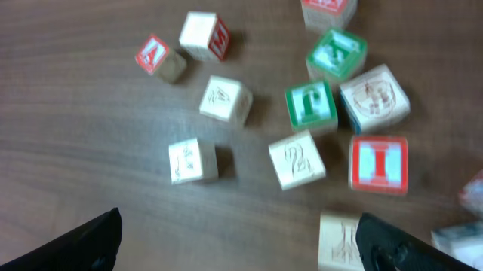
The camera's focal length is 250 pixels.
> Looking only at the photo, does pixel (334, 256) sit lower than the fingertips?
yes
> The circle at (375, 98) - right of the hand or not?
yes
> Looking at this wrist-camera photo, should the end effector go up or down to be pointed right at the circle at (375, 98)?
up
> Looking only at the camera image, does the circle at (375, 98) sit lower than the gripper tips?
no
